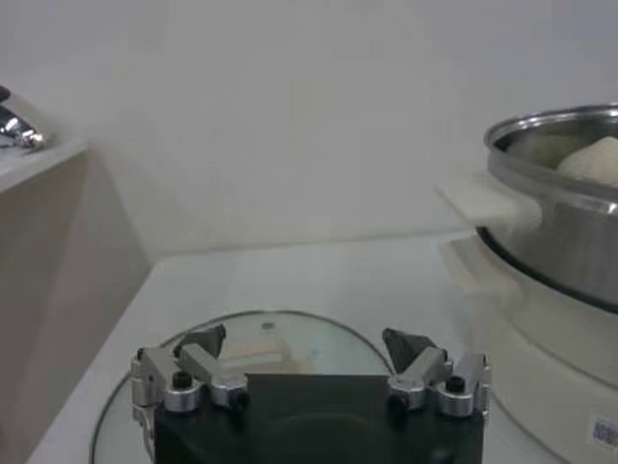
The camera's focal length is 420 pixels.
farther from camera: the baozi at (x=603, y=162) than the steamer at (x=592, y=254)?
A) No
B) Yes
B)

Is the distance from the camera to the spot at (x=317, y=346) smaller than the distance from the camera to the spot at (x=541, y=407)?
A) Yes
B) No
B)

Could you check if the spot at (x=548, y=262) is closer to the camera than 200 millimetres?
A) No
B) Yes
A)

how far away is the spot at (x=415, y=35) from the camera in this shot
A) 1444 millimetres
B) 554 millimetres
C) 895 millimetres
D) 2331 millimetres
B)

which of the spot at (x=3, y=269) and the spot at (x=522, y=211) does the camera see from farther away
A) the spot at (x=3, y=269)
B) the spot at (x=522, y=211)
A)

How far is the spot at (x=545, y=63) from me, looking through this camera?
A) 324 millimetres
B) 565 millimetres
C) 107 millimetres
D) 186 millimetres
B)

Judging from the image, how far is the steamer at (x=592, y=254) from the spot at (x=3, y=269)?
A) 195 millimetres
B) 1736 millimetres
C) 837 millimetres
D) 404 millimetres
C)

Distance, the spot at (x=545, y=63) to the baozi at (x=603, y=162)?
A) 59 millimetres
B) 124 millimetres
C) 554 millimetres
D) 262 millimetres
D)

